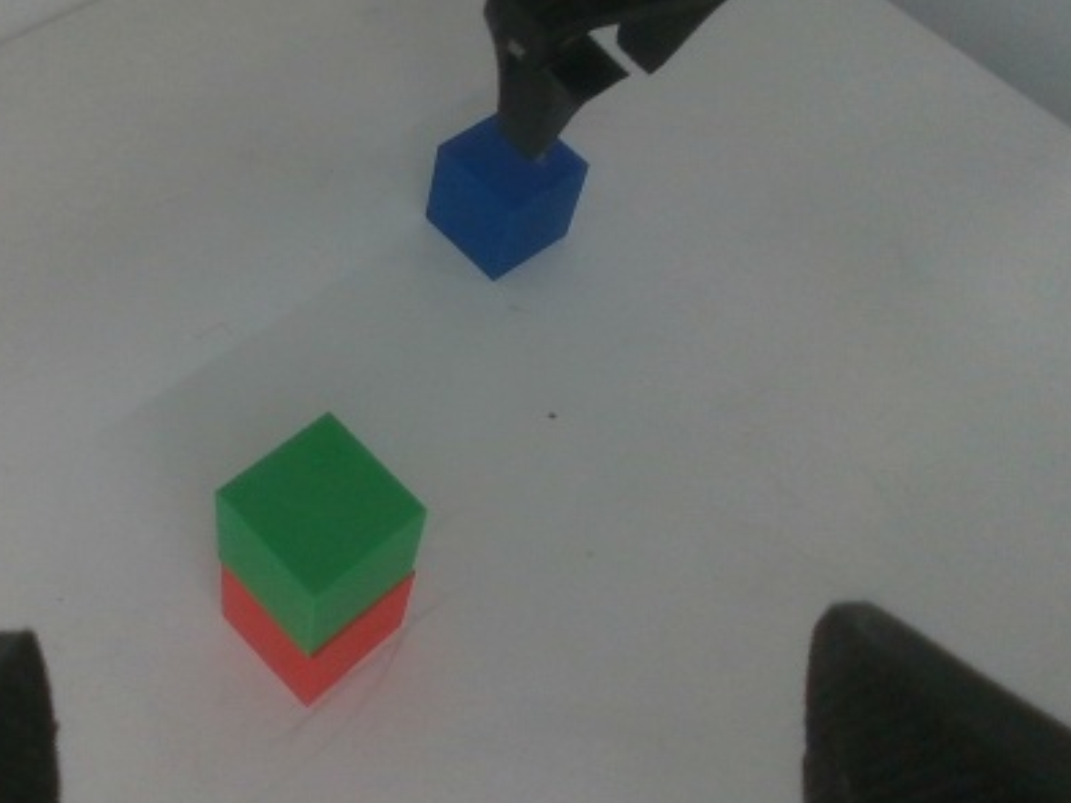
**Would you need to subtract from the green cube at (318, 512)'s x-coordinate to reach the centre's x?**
no

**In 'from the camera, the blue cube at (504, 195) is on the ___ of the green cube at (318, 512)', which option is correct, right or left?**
right

